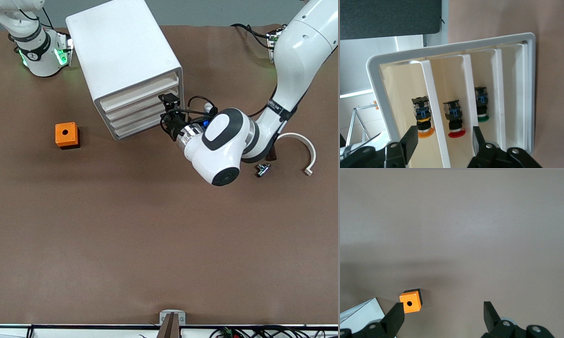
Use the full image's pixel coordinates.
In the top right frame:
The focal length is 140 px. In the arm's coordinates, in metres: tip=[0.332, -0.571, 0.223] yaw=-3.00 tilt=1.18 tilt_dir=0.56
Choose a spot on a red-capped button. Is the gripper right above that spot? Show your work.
Red-capped button: at (454, 118)
Going straight down, the gripper lands at: (559, 94)
Gap right in the image ≈ -0.097 m
Gap up in the image ≈ -0.069 m
Image right, in the arm's axes = (cos(yaw), sin(yaw)) = (cos(-3.00), sin(-3.00)) = (-0.990, -0.141)
Image up, in the arm's axes = (-sin(yaw), cos(yaw)) = (0.141, -0.990)
Move = gap right · image right + gap up · image up = -0.097 · (-0.990, -0.141) + (-0.069) · (0.141, -0.990) = (0.086, 0.082) m
Target = tip + move = (0.332, -0.571) + (0.086, 0.082) = (0.418, -0.489) m
Distance to move = √(0.086² + 0.082²) = 0.119 m
Lined up (within 0.02 m)? 0.119 ≥ 0.02, so no
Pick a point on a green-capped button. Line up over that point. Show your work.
Green-capped button: at (481, 106)
Going straight down, the gripper lands at: (559, 94)
Gap right in the image ≈ -0.095 m
Gap up in the image ≈ -0.058 m
Image right, in the arm's axes = (cos(yaw), sin(yaw)) = (cos(-3.00), sin(-3.00)) = (-0.990, -0.141)
Image up, in the arm's axes = (-sin(yaw), cos(yaw)) = (0.141, -0.990)
Move = gap right · image right + gap up · image up = -0.095 · (-0.990, -0.141) + (-0.058) · (0.141, -0.990) = (0.086, 0.071) m
Target = tip + move = (0.332, -0.571) + (0.086, 0.071) = (0.418, -0.500) m
Distance to move = √(0.086² + 0.071²) = 0.112 m
Lined up to begin with (within 0.02 m)? 0.112 ≥ 0.02, so no
